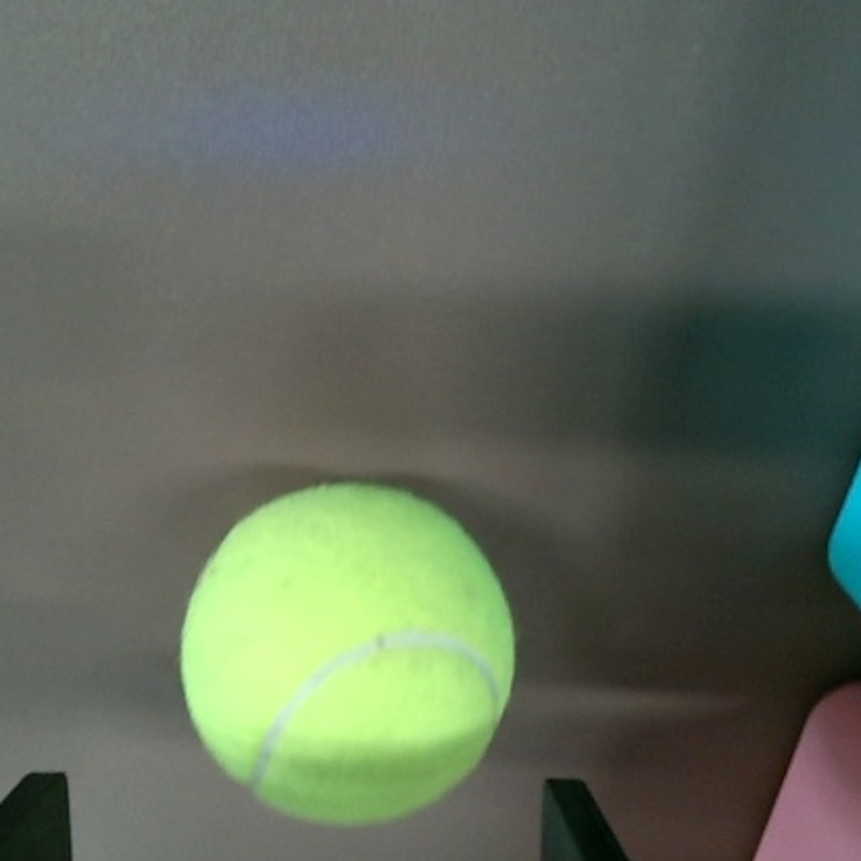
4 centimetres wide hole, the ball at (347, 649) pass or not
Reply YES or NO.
NO.
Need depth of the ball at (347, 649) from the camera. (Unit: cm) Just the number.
14.2
